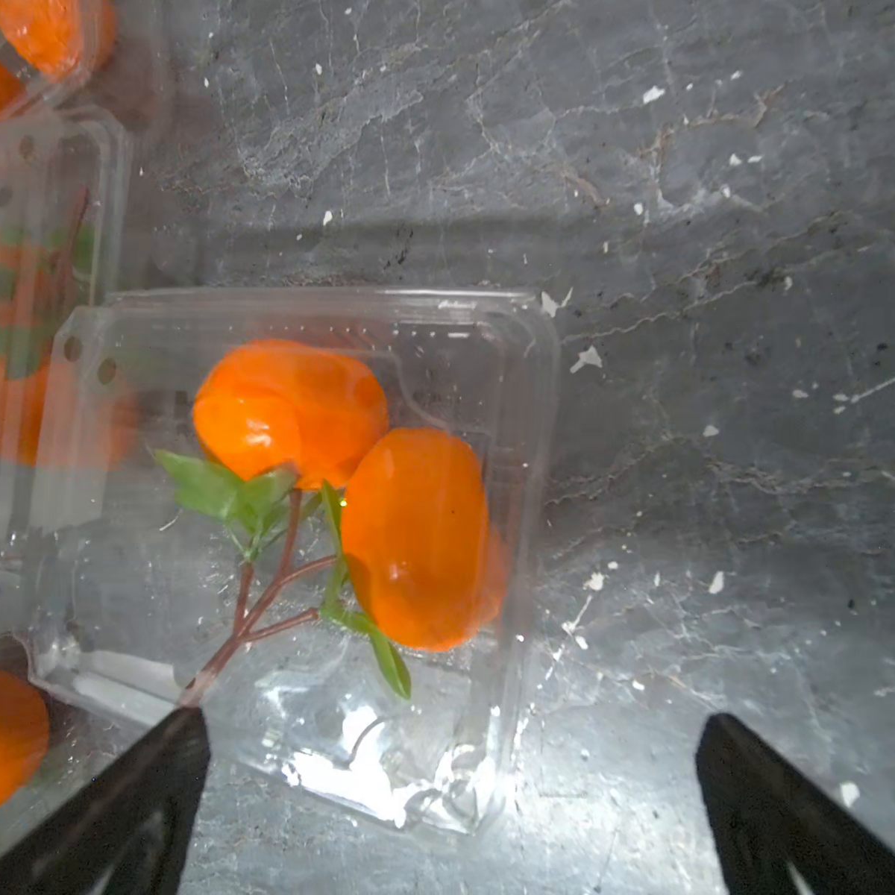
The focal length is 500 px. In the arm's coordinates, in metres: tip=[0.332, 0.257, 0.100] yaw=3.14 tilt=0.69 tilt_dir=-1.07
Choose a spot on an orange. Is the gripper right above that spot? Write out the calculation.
Orange: pixel (422, 548)
Where the gripper would land: (554, 635)
Error right in the picture ≈ -0.031 m
Error up in the picture ≈ 0.029 m
Picture right, in the arm's axes = (cos(yaw), sin(yaw)) = (cos(3.14), sin(3.14)) = (-1.000, 0.002)
Picture up, in the arm's axes = (-sin(yaw), cos(yaw)) = (-0.002, -1.000)
Move = error right × picture right + error up × picture up = -0.031 × (-1.000, 0.002) + 0.029 × (-0.002, -1.000) = (0.031, -0.029) m
Target = tip + move = (0.332, 0.257) + (0.031, -0.029) = (0.363, 0.228) m
Length of the move = √(0.031² + (-0.029)²) = 0.042 m
Lined up (within 0.02 m)? 0.042 ≥ 0.02, so no
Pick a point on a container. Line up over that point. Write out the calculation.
Container: pixel (133, 567)
Where the gripper would land: (554, 635)
Error right in the picture ≈ -0.211 m
Error up in the picture ≈ 0.014 m
Picture right, in the arm's axes = (cos(yaw), sin(yaw)) = (cos(3.14), sin(3.14)) = (-1.000, 0.002)
Picture up, in the arm's axes = (-sin(yaw), cos(yaw)) = (-0.002, -1.000)
Move = error right × picture right + error up × picture up = -0.211 × (-1.000, 0.002) + 0.014 × (-0.002, -1.000) = (0.211, -0.014) m
Target = tip + move = (0.332, 0.257) + (0.211, -0.014) = (0.543, 0.243) m
Length of the move = √(0.211² + (-0.014)²) = 0.211 m
Lined up to begin with (within 0.02 m)? 0.211 ≥ 0.02, so no
